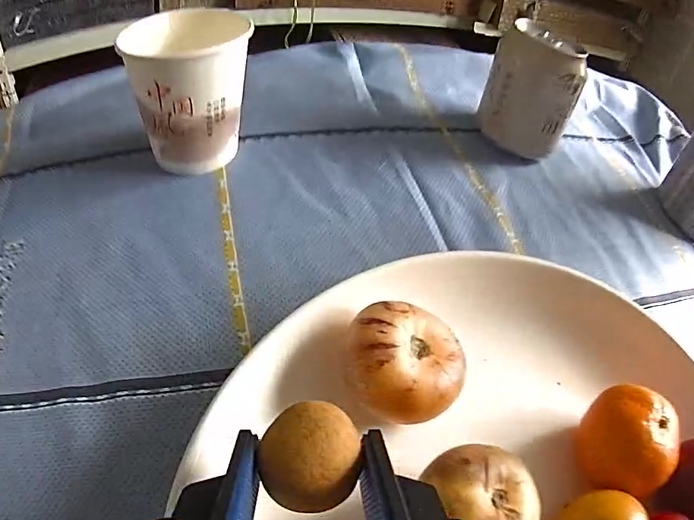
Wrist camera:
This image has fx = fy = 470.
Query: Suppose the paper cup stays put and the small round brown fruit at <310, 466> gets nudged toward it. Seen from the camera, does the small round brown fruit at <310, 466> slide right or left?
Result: left
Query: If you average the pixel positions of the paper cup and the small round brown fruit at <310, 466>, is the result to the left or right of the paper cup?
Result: right
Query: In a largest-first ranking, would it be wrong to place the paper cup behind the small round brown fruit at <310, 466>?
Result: yes
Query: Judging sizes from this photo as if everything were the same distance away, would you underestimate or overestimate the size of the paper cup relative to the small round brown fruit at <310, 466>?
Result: underestimate
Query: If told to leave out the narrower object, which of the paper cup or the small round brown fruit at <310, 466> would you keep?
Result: the paper cup
